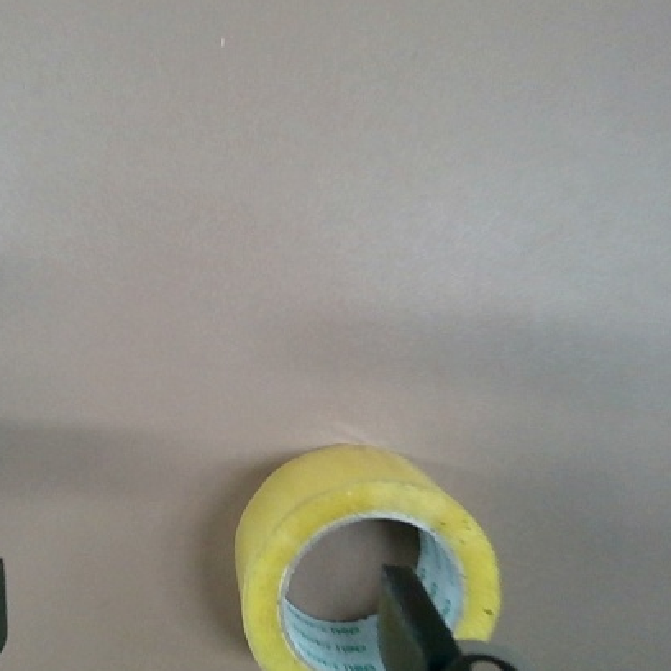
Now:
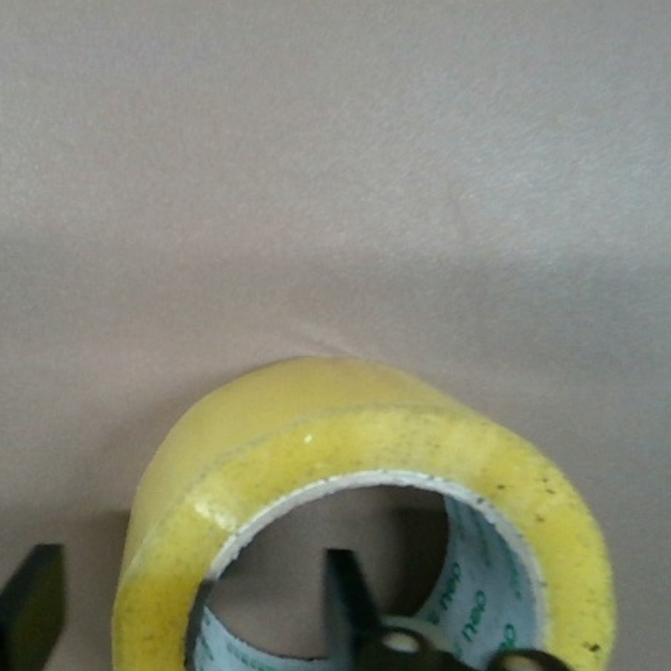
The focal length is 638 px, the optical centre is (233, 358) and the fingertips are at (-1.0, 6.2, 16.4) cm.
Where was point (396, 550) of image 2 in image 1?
[390, 546]
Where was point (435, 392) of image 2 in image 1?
[414, 472]
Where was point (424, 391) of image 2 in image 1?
[408, 471]
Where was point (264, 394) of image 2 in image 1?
[321, 468]
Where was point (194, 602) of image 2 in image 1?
[280, 594]
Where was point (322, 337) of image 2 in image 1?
[354, 433]
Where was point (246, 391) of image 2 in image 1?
[309, 465]
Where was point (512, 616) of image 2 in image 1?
[449, 594]
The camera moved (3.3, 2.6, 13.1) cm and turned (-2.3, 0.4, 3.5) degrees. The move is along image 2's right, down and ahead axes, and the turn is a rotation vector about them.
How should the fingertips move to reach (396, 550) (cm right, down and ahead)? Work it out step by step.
In image 1: (390, 546)
Lens distortion: too large to triangulate
Estimated depth ≈ 18.3 cm
Right of the camera = (x - centre x) × depth / focal length = (396 - 233) × 18.3 / 638 = 4.7 cm
Down from the camera = (y - centre y) × depth / focal length = (550 - 358) × 18.3 / 638 = 5.5 cm
From the fingertips = (right, down, depth) - fingertips = (4.7, 5.5, 18.3) - (-1.0, 6.2, 16.4) = (5.7, -0.7, 1.9) cm
Between the fingers? no
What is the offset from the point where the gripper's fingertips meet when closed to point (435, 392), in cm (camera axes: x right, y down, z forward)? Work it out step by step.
In image 1: (414, 472)
Lens distortion: small
Corrected for the turn = (414, 472) rotated by (2.3, -0.4, -3.5) degrees = (414, 435)
Disparity in y = 435 - 392 = 43 px
Pixels from centre = 435 - 358 = 77 px
Depth = (focal length × move down - pixels from centre × move ahead) / disparity = (638 × 2.6 - 77 × 13.1) / 43 = (1658.8 - 1008.7) / 43 = 650.1 / 43 = 15.1 cm
Right of the camera = (x - centre x) × depth / focal length = (435 - 233) × 15.1 / 638 = 4.8 cm
Down from the camera = (y - centre y) × depth / focal length = (392 - 358) × 15.1 / 638 = 0.8 cm
From the fingertips = (right, down, depth) - fingertips = (4.8, 0.8, 15.1) - (-1.0, 6.2, 16.4) = (5.8, -5.4, -1.3) cm
Between the fingers? no
